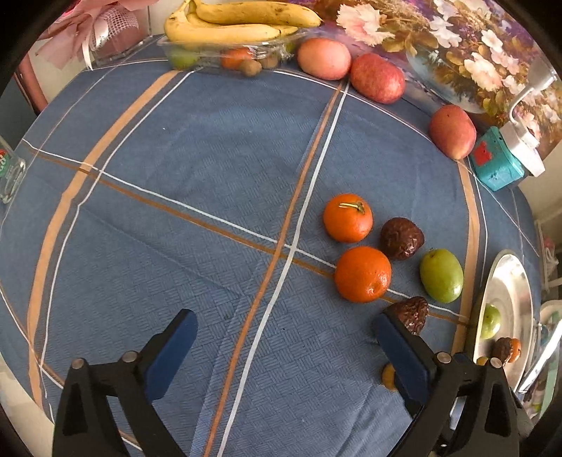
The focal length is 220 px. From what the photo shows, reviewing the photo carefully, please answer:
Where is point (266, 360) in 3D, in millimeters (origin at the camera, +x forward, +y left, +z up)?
(130, 12, -76)

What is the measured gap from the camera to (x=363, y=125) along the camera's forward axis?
199 mm

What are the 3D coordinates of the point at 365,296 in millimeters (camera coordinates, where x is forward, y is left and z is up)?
(129, -52, -32)

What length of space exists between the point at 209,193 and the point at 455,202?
26.3 cm

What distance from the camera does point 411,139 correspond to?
209mm

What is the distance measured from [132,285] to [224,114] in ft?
0.572

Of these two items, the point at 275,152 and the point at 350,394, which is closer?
the point at 350,394

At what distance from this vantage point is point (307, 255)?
0.502 feet

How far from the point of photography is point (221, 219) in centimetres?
15.1

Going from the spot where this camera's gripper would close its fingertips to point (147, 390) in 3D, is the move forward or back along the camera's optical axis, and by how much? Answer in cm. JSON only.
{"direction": "back", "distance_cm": 8.0}

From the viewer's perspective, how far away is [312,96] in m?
0.202

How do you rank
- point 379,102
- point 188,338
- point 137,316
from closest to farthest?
point 188,338
point 137,316
point 379,102

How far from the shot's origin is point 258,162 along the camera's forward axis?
16.8 centimetres

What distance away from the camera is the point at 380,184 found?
0.180 meters

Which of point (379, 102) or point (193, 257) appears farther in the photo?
point (379, 102)

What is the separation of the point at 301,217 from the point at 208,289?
0.085 metres

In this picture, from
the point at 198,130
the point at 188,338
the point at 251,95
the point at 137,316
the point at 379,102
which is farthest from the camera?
the point at 379,102

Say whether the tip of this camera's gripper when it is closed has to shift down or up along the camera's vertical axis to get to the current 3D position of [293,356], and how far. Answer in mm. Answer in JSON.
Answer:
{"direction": "down", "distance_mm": 40}

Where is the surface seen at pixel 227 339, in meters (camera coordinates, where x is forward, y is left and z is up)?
(0.130, 0.037, -0.061)

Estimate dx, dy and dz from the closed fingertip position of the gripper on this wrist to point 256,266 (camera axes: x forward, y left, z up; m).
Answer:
(0.015, 0.018, 0.022)

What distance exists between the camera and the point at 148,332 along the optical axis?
12.1 cm

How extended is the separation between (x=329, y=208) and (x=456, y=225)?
0.164 m

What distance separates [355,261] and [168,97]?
26.1 centimetres

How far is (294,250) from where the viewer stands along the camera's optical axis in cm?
15.3

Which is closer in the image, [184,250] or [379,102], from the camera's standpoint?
[184,250]

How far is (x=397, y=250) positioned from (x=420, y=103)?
290mm

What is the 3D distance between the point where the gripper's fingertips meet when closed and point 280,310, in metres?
0.013
